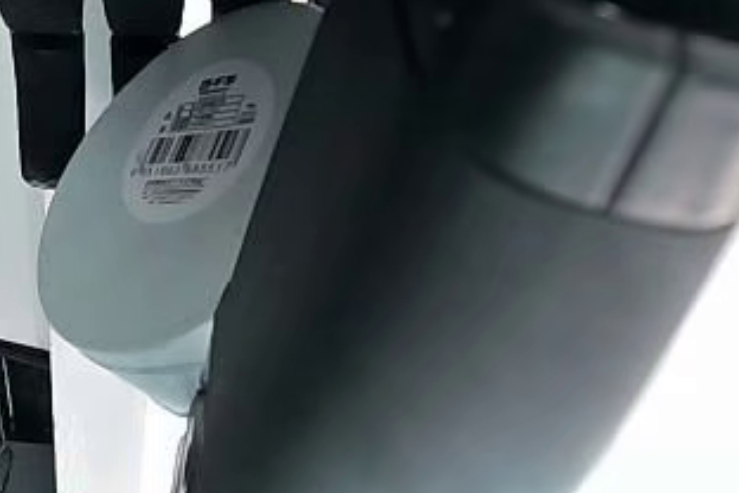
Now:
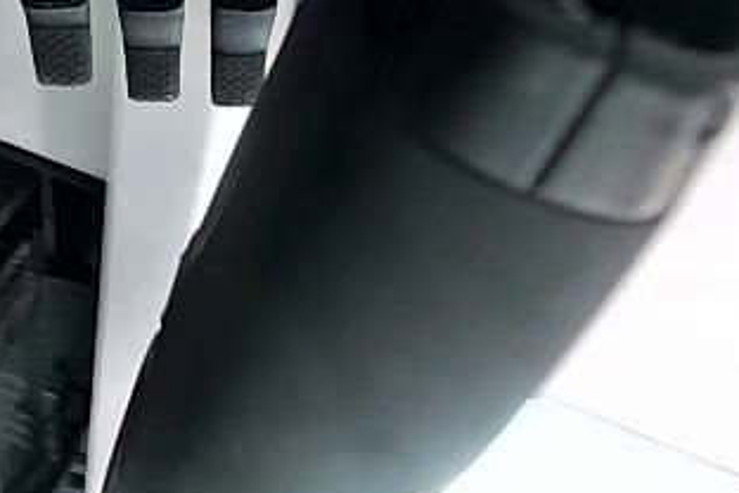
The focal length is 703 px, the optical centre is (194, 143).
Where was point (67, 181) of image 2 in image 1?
[6, 358]
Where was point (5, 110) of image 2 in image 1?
out of view
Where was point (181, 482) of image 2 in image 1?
on the gripper
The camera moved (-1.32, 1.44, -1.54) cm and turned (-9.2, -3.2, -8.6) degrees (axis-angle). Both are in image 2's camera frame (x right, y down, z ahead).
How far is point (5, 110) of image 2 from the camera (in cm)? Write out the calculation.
In image 1: out of view, so can't triangulate
Depth ≈ 35.2 cm
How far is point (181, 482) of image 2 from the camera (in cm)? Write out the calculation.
In image 1: it moves with the camera, so can't triangulate
Depth ≈ 7.5 cm
